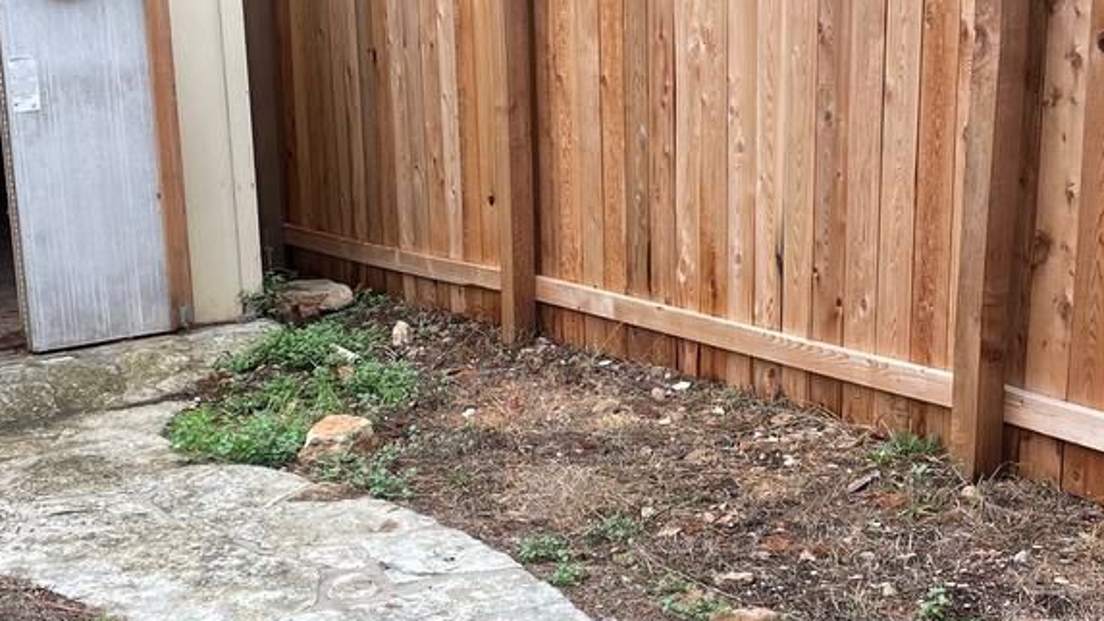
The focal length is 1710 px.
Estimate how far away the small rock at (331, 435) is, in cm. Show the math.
Edges: (299, 450), (374, 434)
Physical span ≈ 25.9 cm
Span in the image = √((374 - 299)² + (450 - 434)²) = 77 px
Depth = focal length × physical span / span in the image = 1710 × 25.9 / 77 = 575.2 cm
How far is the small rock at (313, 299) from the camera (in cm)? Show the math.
Edges: (273, 301), (354, 301)
Physical span ≈ 35.5 cm
Span in the image = 354 - 273 = 81 px
Depth = focal length × physical span / span in the image = 1710 × 35.5 / 81 = 749.4 cm
